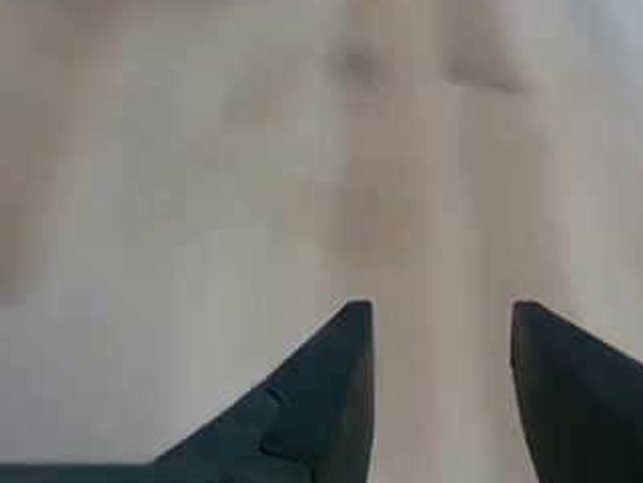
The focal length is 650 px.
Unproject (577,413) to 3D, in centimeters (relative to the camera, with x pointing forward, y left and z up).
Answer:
(7.6, -3.1, -2.1)

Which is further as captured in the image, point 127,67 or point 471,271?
point 127,67

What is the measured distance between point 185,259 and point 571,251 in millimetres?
130

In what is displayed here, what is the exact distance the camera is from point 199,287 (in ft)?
0.635

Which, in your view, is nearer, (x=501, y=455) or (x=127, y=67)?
(x=501, y=455)

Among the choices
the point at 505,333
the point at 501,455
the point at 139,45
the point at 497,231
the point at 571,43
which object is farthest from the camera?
the point at 571,43

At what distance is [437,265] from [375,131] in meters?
0.058

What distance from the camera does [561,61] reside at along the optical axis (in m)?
0.274

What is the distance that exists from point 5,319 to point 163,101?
8.9 cm

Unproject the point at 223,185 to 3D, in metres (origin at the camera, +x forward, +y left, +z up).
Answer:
(0.213, 0.031, 0.018)

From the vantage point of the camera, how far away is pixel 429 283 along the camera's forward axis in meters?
0.206

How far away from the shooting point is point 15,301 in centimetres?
18.4

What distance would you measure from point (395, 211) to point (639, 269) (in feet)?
0.295

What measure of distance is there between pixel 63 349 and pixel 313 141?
0.104 metres

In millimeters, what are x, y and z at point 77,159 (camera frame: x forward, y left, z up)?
(211, 76, 26)

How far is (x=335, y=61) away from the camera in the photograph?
252 millimetres

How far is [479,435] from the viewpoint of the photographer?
182mm

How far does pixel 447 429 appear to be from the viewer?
0.182 metres

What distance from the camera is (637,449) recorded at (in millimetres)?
63

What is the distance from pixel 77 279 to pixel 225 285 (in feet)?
0.134

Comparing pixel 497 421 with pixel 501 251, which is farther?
pixel 501 251

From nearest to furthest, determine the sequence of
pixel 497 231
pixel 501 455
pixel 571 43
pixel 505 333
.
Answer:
pixel 501 455 < pixel 505 333 < pixel 497 231 < pixel 571 43

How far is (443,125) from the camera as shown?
0.243 m
